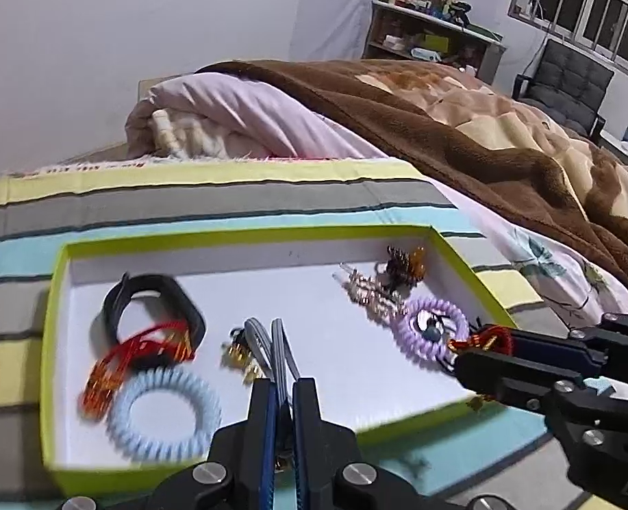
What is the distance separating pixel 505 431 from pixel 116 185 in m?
0.362

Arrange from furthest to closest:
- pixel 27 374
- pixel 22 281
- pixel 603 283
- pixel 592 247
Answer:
pixel 592 247, pixel 603 283, pixel 22 281, pixel 27 374

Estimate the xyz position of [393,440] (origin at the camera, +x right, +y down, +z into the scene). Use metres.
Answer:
(0.044, 0.100, 0.210)

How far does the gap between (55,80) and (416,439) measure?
1270 mm

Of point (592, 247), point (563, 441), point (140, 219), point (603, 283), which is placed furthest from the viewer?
point (592, 247)

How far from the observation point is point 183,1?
3.918ft

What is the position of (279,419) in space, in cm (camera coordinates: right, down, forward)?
(-0.9, 4.5, 10.9)

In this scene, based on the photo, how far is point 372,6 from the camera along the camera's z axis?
7.009 ft

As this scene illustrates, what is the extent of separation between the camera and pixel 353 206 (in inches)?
15.73

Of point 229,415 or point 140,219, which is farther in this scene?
point 140,219

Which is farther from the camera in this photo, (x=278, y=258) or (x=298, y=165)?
(x=298, y=165)

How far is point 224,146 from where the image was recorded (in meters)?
0.623

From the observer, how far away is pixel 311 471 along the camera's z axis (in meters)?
0.079

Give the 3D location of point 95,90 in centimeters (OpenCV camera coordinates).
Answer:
(-67.0, -52.8, 111.7)

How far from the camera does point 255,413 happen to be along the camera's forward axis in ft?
0.322

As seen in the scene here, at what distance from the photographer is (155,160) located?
0.389 metres

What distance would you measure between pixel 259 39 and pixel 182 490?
1.807 meters

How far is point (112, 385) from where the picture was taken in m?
0.181

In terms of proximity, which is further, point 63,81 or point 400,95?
point 63,81

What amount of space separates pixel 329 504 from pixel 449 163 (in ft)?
2.300

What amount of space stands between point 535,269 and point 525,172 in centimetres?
26.9

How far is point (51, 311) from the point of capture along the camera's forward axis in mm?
189

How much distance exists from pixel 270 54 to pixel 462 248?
5.296 ft
